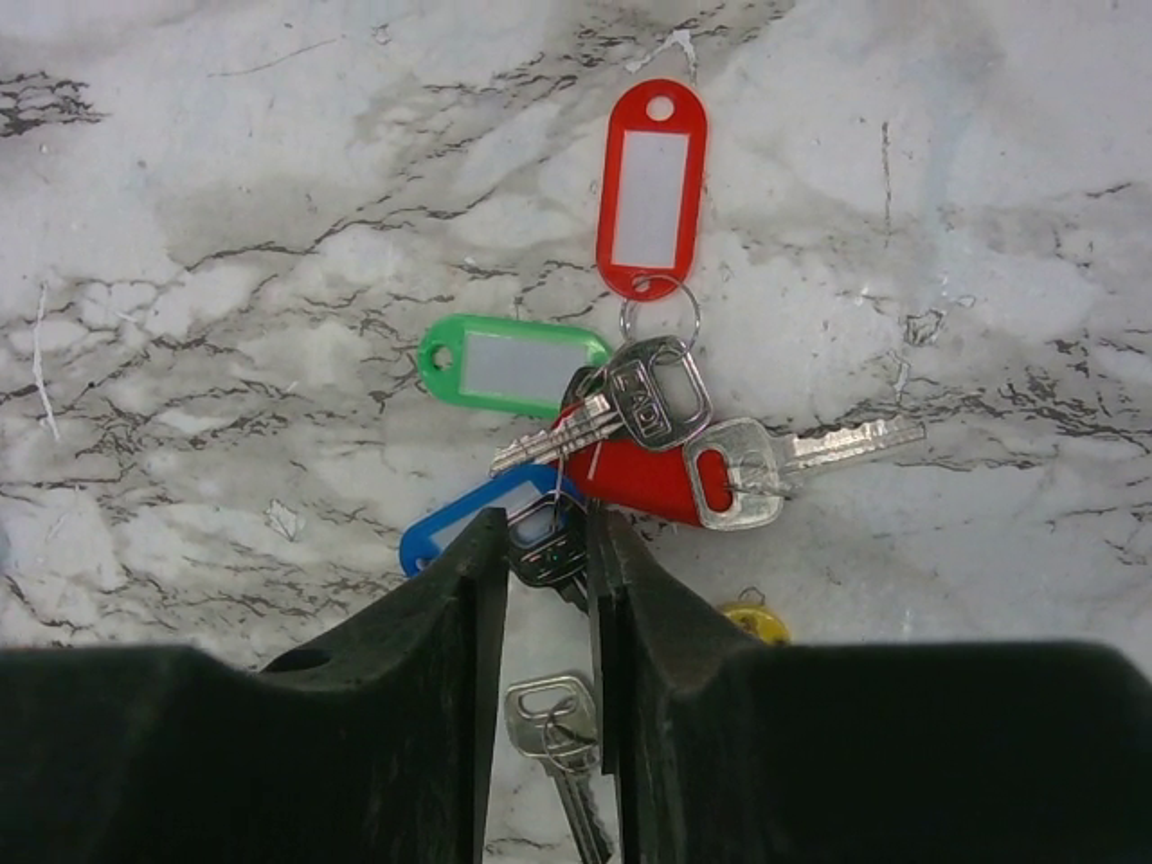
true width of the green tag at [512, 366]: 2.2 cm
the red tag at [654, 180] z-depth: 15.7 cm
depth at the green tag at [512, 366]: 16.8 cm
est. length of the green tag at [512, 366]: 3.9 cm
